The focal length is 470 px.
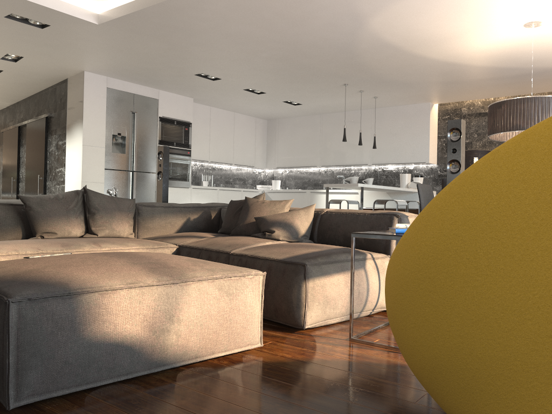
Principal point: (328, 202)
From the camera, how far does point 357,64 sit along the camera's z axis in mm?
6026

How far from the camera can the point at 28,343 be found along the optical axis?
153 centimetres

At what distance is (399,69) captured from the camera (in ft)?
20.2

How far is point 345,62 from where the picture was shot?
593 cm

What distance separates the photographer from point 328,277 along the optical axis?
2.69 meters

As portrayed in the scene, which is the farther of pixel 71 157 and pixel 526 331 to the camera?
pixel 71 157

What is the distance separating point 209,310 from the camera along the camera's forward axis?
200cm

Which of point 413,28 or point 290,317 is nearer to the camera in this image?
point 290,317

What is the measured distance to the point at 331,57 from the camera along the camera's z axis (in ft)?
18.9

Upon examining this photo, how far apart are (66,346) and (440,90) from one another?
6.56m

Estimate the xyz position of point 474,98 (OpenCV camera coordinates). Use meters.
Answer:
(2.38, -1.69, 7.73)

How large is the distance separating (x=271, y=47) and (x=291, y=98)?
261cm

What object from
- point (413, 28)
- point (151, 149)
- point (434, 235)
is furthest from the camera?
point (151, 149)

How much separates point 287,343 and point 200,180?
7.12 meters

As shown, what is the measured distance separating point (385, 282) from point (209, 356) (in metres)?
1.10

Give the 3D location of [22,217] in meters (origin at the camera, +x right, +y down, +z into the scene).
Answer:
(-2.18, 0.11, 3.38)

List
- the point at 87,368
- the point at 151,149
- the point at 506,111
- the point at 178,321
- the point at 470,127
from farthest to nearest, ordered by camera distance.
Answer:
the point at 470,127
the point at 151,149
the point at 506,111
the point at 178,321
the point at 87,368

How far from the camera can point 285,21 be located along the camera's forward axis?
4.65 meters

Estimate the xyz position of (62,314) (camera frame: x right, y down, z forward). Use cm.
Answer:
(-90, 38, 161)

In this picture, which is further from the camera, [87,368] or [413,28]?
[413,28]

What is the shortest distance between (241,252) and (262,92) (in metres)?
5.18

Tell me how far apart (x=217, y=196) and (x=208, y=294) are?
682cm

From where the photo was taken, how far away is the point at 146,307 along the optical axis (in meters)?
1.81
